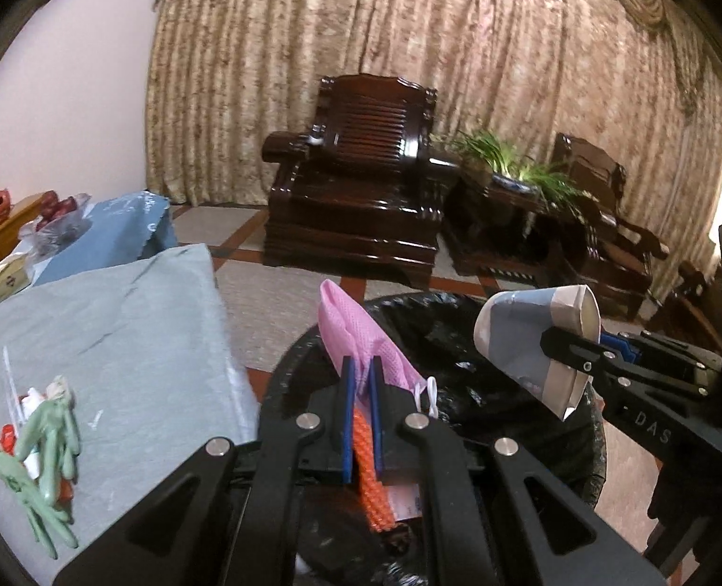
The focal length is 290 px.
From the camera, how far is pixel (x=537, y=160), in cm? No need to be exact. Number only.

157

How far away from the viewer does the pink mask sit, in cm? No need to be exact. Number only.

13

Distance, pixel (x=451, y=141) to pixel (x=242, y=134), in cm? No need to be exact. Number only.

144

